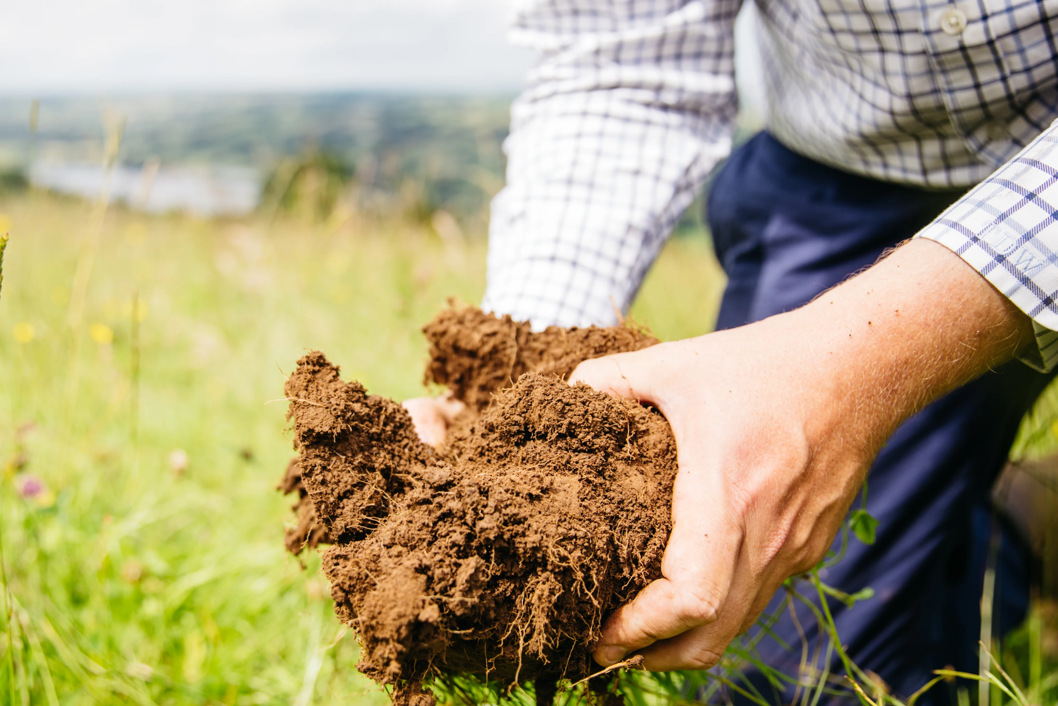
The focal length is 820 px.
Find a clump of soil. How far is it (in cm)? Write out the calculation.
Location: (483, 509)
Endpoints: (332, 590), (656, 412)
Apparent size = √((656 - 332)² + (590 - 412)²) = 370 px
Real size ≈ 14.5 cm
Depth = focal length × real size / apparent size = 820 × 14.5 / 370 = 32.1 cm
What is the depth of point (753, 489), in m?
0.323
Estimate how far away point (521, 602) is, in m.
0.304
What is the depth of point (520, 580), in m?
0.307
